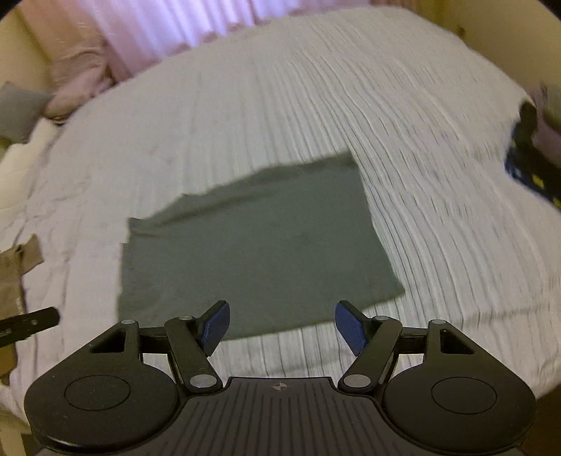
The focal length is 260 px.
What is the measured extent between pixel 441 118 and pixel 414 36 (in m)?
0.509

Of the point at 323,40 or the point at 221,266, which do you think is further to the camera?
the point at 323,40

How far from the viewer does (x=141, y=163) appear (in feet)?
1.890

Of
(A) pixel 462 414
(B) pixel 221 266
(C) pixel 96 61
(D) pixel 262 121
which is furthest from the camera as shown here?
(C) pixel 96 61

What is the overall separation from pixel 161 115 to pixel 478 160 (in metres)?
0.832

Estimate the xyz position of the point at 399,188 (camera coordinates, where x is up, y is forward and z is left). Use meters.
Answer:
(0.089, 0.399, -0.192)

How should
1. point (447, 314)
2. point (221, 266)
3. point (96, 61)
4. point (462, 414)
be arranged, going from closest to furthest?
point (462, 414) < point (447, 314) < point (221, 266) < point (96, 61)

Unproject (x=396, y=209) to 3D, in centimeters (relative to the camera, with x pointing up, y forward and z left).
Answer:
(5.2, 38.5, -17.8)

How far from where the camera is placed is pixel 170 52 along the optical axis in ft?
3.359

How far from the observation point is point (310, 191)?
1.412 feet

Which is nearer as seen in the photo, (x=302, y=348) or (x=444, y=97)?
(x=302, y=348)

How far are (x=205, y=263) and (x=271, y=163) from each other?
218mm

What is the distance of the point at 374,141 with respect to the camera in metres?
0.451

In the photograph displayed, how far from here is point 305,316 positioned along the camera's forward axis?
1.119 feet

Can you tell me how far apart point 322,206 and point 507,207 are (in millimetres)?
352

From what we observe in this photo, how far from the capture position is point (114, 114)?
2.575 ft

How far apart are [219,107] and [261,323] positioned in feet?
1.800

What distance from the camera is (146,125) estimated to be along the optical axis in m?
0.663

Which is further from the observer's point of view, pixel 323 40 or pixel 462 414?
pixel 323 40

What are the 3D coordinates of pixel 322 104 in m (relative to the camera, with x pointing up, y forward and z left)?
(0.310, 0.525, -0.086)

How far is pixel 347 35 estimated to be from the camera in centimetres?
67.0

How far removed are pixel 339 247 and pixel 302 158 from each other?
19.3cm

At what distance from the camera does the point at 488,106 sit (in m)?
0.441
